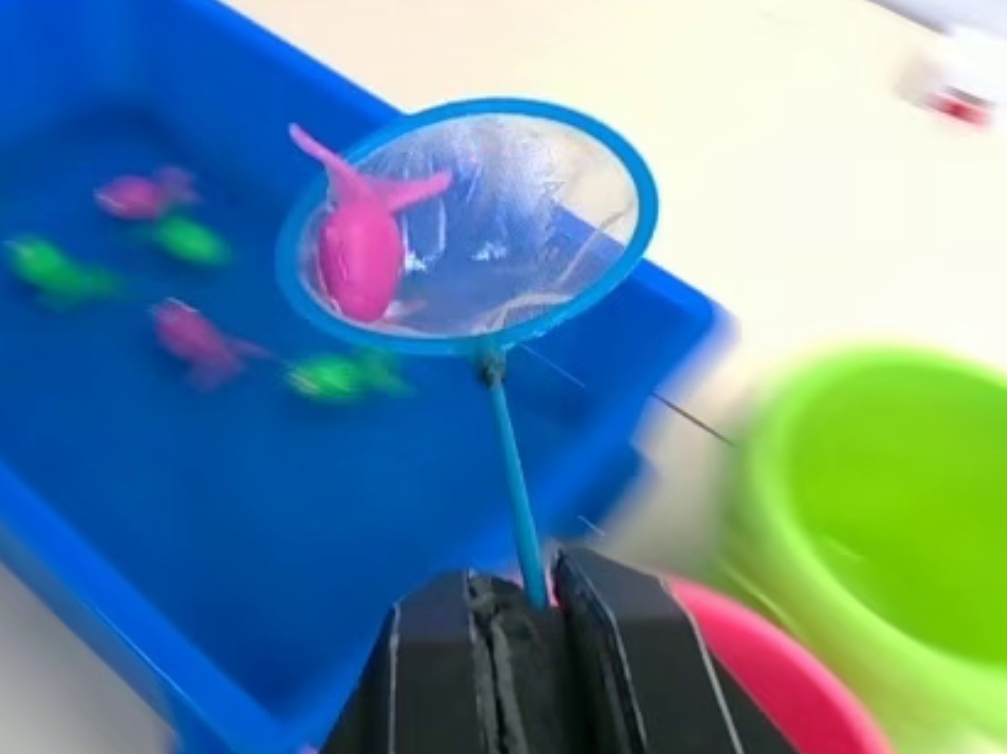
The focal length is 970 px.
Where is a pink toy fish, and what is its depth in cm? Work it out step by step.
Location: (136, 197)
Endpoints: (102, 206), (191, 186)
Apparent span = sqrt((191 - 102)^2 + (206 - 186)^2) = 91 px
Real span: about 3.6 cm
Distance from the camera = focal length * real span / apparent span = 970 * 3.6 / 91 = 38.4 cm
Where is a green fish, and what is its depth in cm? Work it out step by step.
Location: (65, 283)
Endpoints: (8, 253), (100, 299)
Apparent span = sqrt((100 - 8)^2 + (299 - 253)^2) = 103 px
Real span: about 4.0 cm
Distance from the camera = focal length * real span / apparent span = 970 * 4.0 / 103 = 37.7 cm
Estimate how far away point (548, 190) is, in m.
0.191
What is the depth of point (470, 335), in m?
0.183
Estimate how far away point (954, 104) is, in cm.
54.6
